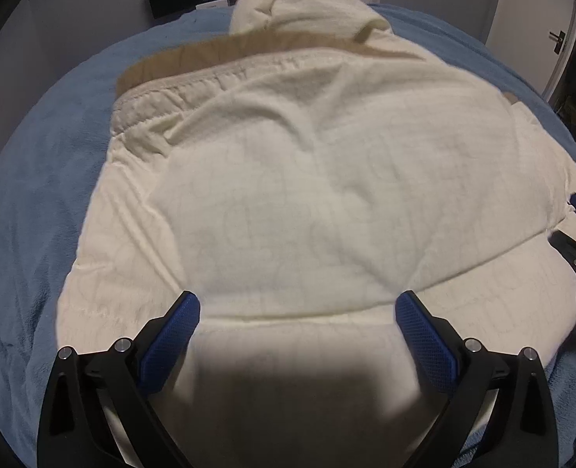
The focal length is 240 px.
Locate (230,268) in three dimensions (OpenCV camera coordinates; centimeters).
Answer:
(-2.8, 1.7, 11.3)

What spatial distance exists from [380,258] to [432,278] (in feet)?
0.102

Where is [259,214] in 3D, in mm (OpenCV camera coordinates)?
(-14, -9, 117)

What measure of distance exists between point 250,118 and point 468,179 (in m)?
0.136

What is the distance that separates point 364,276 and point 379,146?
6.9cm

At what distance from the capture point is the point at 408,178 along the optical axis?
0.111 metres

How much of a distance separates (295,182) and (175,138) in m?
0.091

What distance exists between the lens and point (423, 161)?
0.367ft

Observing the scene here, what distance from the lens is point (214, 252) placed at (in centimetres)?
11.6

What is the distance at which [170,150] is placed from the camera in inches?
5.58

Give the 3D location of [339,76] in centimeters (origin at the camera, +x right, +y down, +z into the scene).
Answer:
(3.2, -9.9, 12.5)

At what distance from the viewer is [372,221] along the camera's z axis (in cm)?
11.0

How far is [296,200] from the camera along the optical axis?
11.7cm

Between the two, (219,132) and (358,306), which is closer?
(358,306)

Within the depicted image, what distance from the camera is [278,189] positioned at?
0.119m

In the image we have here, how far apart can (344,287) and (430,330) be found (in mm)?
44

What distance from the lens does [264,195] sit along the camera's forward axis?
12.0 cm

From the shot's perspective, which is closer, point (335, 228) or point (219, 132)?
point (335, 228)

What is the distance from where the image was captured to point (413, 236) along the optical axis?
0.106 meters

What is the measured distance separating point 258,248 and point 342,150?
0.067m

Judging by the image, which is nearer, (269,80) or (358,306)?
(358,306)
